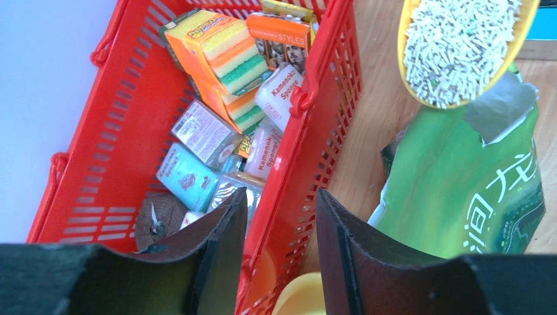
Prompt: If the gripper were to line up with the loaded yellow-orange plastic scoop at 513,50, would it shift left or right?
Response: right

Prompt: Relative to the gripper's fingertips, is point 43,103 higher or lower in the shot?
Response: higher

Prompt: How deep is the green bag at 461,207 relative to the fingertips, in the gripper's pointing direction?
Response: about 0.019 metres

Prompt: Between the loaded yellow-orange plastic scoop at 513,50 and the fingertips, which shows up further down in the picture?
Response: the fingertips

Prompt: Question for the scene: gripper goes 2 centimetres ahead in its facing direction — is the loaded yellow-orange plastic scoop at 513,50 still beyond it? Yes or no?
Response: yes

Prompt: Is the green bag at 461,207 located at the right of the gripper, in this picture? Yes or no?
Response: yes

